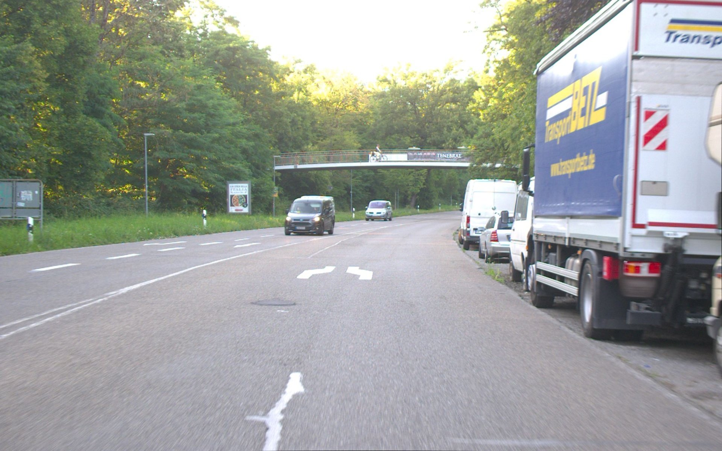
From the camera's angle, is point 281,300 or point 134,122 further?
point 134,122

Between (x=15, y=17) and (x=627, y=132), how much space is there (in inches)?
1868

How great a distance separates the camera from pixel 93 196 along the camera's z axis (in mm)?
66841

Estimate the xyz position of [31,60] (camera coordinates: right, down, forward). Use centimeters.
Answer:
(-1378, -673, 5436)

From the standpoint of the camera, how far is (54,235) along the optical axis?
126ft

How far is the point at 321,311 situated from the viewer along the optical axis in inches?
713

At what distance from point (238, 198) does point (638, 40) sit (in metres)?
64.4

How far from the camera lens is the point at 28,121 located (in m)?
48.7

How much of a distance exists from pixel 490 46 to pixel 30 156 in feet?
114

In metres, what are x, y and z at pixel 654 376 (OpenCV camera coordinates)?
(2.70, 1.41, 11.76)

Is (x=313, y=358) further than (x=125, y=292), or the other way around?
(x=125, y=292)

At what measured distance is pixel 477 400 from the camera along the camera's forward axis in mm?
10033

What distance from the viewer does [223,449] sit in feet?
26.1

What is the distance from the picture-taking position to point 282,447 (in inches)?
314

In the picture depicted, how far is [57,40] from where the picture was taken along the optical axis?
57.8 m

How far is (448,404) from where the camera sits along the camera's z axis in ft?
32.1

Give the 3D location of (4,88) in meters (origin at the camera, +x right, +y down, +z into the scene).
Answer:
(-13.57, -5.04, 49.39)

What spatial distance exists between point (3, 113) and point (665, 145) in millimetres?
38106

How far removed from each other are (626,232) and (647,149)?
943 mm

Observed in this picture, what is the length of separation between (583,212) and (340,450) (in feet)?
30.5

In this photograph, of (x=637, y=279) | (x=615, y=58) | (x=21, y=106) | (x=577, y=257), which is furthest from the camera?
(x=21, y=106)

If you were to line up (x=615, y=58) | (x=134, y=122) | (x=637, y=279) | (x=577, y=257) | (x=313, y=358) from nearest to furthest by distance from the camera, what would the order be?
(x=313, y=358) → (x=637, y=279) → (x=615, y=58) → (x=577, y=257) → (x=134, y=122)

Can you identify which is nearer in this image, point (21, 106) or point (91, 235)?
point (91, 235)
